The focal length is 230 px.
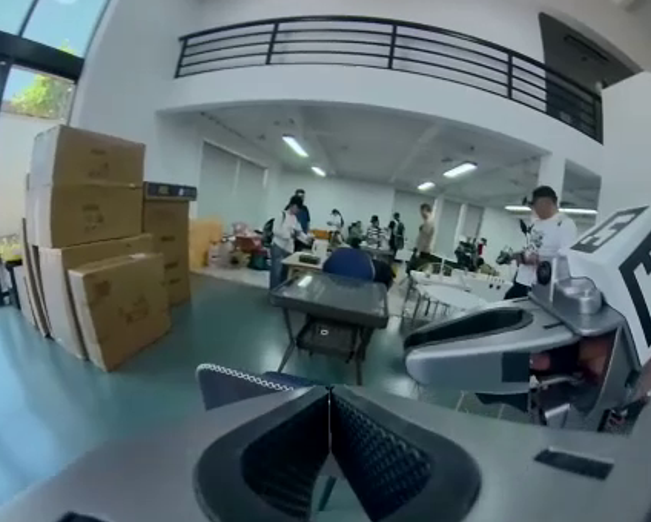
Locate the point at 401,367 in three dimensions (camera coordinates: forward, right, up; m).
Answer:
(1.773, 0.631, -0.889)

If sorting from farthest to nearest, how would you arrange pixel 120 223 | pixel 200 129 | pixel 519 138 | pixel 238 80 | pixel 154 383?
pixel 200 129
pixel 238 80
pixel 519 138
pixel 120 223
pixel 154 383

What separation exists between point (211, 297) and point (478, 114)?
3.85 meters

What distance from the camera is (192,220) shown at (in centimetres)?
397.5

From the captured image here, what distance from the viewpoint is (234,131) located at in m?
4.69

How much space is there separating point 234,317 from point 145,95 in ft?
10.99

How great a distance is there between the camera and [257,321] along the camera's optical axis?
7.583ft

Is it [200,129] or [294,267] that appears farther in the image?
[200,129]

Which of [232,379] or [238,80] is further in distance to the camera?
[238,80]

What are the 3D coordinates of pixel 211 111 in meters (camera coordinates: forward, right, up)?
(3.535, -2.035, 2.675)

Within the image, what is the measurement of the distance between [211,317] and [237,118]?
3.69 metres

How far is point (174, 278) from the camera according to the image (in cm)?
220.2

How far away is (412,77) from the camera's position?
2159 mm

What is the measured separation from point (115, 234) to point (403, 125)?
12.397 ft

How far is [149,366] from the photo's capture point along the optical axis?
52.37 inches

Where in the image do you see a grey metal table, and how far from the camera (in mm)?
(332, 303), 1191 mm

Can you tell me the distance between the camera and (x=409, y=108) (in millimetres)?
2249

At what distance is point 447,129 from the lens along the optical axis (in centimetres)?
299.9
